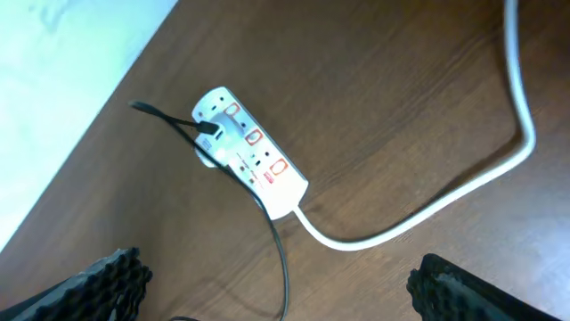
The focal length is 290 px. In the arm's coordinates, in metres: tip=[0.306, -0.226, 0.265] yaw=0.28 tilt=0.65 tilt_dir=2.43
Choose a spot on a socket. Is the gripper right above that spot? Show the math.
Socket: pixel (254, 153)
Spot straight below the gripper: (371, 211)
Offset right in the picture ≈ -0.145 m
Offset up in the picture ≈ 0.072 m
Picture right, in the arm's axes = (cos(yaw), sin(yaw)) = (cos(0.28), sin(0.28)) = (0.961, 0.276)
Picture up, in the arm's axes = (-sin(yaw), cos(yaw)) = (-0.276, 0.961)
Move = offset right · picture right + offset up · picture up = -0.145 · (0.961, 0.276) + 0.072 · (-0.276, 0.961) = (-0.159, 0.029) m
New position = tip + move = (0.306, -0.226) + (-0.159, 0.029) = (0.147, -0.197) m
Distance to move = √((-0.159)² + 0.029²) = 0.162 m
Lined up (within 0.02 m)? 0.162 ≥ 0.02, so no
